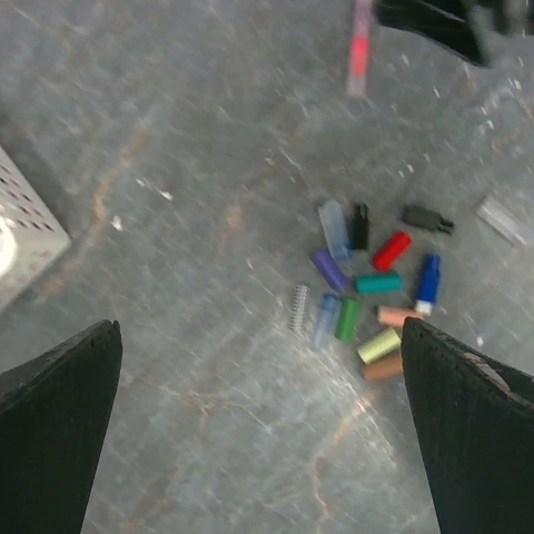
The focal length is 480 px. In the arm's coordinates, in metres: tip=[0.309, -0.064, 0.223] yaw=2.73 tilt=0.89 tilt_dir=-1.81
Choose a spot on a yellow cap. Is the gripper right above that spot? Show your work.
Yellow cap: pixel (384, 344)
Where the gripper would land: (321, 290)
Gap right in the image ≈ 0.045 m
Gap up in the image ≈ -0.038 m
Image right, in the arm's axes = (cos(yaw), sin(yaw)) = (cos(2.73), sin(2.73)) = (-0.916, 0.400)
Image up, in the arm's axes = (-sin(yaw), cos(yaw)) = (-0.400, -0.916)
Move = gap right × image right + gap up × image up = 0.045 × (-0.916, 0.400) + (-0.038) × (-0.400, -0.916) = (-0.026, 0.053) m
New position = tip + move = (0.309, -0.064) + (-0.026, 0.053) = (0.283, -0.011) m
Length of the move = √((-0.026)² + 0.053²) = 0.059 m
Lined up (within 0.02 m)? 0.059 ≥ 0.02, so no
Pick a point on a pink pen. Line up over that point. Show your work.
Pink pen: pixel (361, 25)
Where the gripper would land: (321, 290)
Gap right in the image ≈ 0.029 m
Gap up in the image ≈ 0.191 m
Image right, in the arm's axes = (cos(yaw), sin(yaw)) = (cos(2.73), sin(2.73)) = (-0.916, 0.400)
Image up, in the arm's axes = (-sin(yaw), cos(yaw)) = (-0.400, -0.916)
Move = gap right × image right + gap up × image up = 0.029 × (-0.916, 0.400) + 0.191 × (-0.400, -0.916) = (-0.103, -0.163) m
New position = tip + move = (0.309, -0.064) + (-0.103, -0.163) = (0.206, -0.227) m
Length of the move = √((-0.103)² + (-0.163)²) = 0.193 m
Already lined up (within 0.02 m)? 0.193 ≥ 0.02, so no
